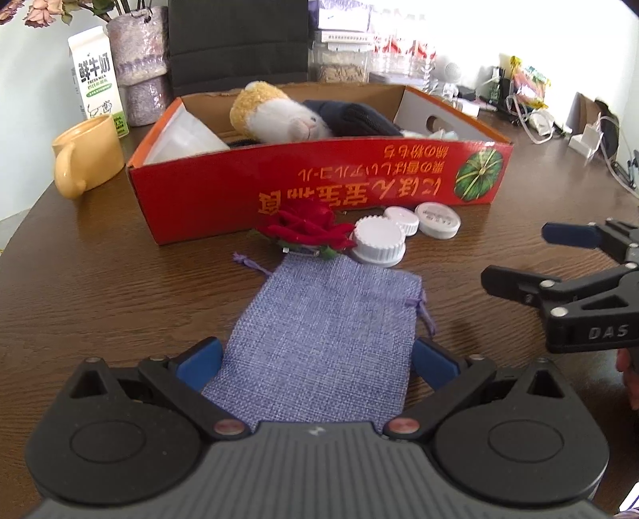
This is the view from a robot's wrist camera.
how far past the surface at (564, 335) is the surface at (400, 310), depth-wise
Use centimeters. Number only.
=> 7.7
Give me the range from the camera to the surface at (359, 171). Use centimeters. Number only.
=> 20.9
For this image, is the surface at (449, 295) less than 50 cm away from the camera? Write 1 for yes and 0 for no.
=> 1
